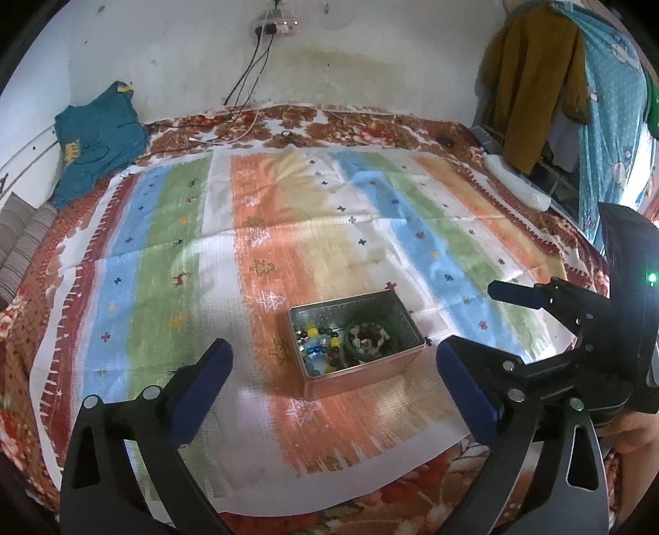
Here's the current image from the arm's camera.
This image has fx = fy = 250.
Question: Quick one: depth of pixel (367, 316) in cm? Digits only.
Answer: 34.8

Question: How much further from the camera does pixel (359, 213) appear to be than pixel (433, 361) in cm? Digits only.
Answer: 23.4

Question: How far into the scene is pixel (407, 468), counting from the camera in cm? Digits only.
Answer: 19.0

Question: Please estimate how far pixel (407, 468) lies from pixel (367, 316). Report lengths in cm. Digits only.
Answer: 21.0

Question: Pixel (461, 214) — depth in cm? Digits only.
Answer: 64.9

